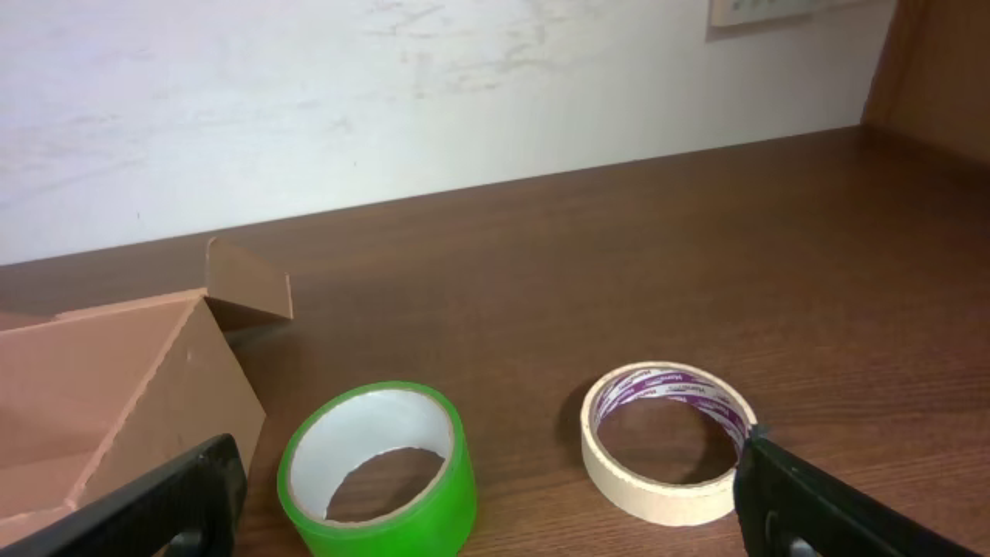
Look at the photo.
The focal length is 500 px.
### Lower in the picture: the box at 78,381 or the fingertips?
the fingertips

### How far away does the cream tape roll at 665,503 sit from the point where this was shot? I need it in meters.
0.231

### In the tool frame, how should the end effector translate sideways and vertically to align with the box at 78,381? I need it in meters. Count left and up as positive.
[0.246, -0.108]

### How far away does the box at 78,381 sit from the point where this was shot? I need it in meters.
0.296

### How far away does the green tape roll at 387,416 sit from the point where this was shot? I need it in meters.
0.280

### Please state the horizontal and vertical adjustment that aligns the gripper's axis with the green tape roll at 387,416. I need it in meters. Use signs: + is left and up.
[0.058, -0.116]

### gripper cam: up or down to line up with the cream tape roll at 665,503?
down

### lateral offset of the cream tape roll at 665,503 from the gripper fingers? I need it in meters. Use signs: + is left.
-0.081

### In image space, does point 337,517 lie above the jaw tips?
no

